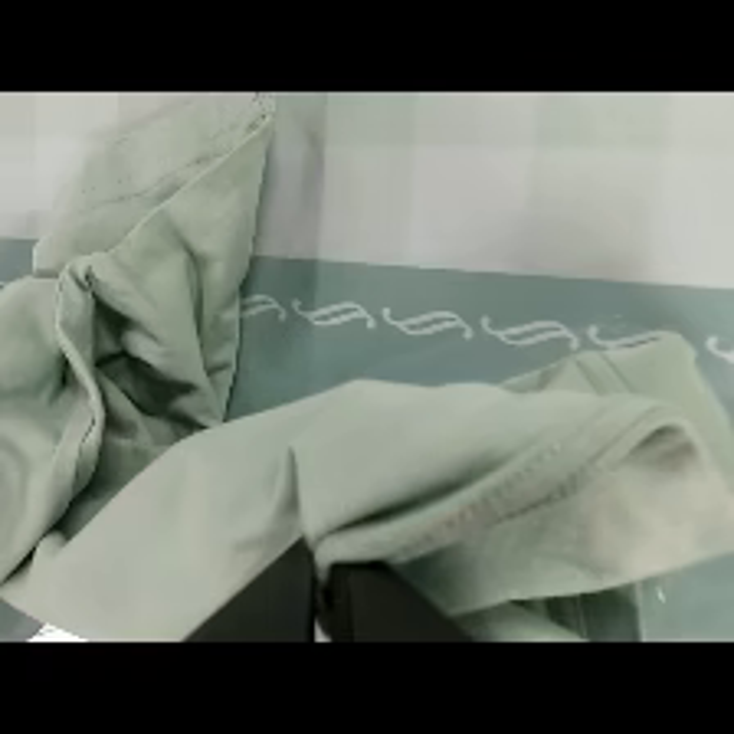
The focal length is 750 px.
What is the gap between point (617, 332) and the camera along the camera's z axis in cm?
24.3

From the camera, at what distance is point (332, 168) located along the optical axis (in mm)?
269

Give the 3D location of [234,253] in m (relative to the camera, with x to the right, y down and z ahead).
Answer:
(-0.032, -0.059, 0.284)

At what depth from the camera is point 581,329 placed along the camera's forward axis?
0.25m

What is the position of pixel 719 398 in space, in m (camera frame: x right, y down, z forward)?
(0.124, -0.003, 0.234)

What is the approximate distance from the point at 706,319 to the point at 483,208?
0.08 meters

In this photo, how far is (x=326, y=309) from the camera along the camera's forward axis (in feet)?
0.91

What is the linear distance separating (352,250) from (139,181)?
93 millimetres

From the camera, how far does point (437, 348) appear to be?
0.868 ft

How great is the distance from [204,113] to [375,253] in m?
0.09

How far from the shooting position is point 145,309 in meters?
0.27

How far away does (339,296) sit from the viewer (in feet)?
0.90

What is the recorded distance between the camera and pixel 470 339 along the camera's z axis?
26.0 cm

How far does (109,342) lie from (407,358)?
0.373 ft

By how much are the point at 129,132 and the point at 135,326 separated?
0.08 metres

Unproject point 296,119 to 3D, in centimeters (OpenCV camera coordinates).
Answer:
(-0.8, -10.4, 27.0)

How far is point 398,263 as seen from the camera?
0.872 feet

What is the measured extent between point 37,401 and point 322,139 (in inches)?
5.63
